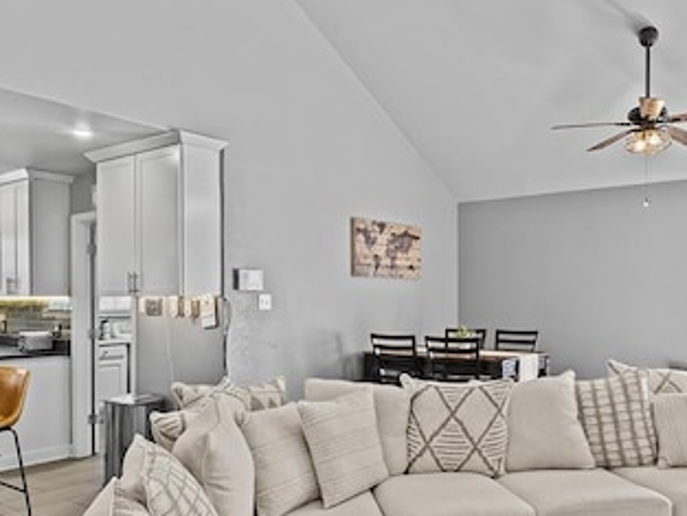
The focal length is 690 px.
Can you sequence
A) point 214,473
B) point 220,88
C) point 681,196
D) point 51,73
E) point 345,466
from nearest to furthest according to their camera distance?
1. point 214,473
2. point 345,466
3. point 51,73
4. point 220,88
5. point 681,196

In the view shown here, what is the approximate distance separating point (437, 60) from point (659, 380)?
305cm

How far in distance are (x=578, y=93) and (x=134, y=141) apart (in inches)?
127

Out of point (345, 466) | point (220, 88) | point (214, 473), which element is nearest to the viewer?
point (214, 473)

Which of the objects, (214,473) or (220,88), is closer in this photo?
(214,473)

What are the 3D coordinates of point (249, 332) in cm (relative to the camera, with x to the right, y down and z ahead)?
(-65, 54, 498)

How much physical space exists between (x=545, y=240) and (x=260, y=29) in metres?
3.28

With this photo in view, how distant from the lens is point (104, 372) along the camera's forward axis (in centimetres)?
594

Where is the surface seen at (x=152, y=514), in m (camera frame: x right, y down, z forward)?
(-0.46, 0.63, 1.70)

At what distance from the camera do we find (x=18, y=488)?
490 centimetres

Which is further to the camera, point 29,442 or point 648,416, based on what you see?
point 29,442

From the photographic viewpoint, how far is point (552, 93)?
5.29 meters

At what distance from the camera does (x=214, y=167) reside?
189 inches

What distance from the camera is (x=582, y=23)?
15.0 ft

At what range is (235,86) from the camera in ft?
16.4

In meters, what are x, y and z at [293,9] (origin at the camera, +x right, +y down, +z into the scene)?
(-0.35, -1.84, 5.40)

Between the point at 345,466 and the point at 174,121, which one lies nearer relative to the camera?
the point at 345,466

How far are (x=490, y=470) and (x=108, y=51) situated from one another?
3145 millimetres

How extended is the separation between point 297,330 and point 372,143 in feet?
6.02

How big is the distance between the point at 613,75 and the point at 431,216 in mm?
2418

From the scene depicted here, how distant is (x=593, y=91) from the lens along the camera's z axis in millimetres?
5126

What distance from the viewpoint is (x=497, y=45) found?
5.04 metres

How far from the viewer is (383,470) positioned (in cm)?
310
